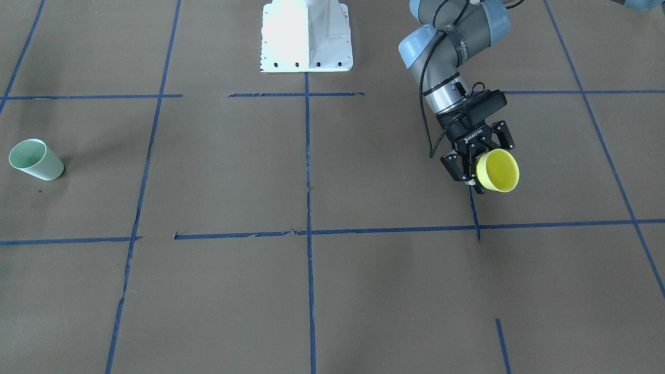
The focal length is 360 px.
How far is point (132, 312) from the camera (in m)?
0.75
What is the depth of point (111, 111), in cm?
94.9
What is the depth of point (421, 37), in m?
0.64
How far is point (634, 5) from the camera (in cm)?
72.0
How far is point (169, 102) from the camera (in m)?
0.96
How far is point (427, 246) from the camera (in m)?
0.84
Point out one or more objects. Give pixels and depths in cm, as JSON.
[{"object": "green plastic cup", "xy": [31, 156], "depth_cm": 83.3}]
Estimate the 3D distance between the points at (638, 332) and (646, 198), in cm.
35.0
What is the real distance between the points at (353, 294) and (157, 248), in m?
0.45
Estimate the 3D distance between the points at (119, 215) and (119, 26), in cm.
61.1
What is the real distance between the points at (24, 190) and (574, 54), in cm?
155.2
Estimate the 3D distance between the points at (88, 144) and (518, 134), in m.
1.12
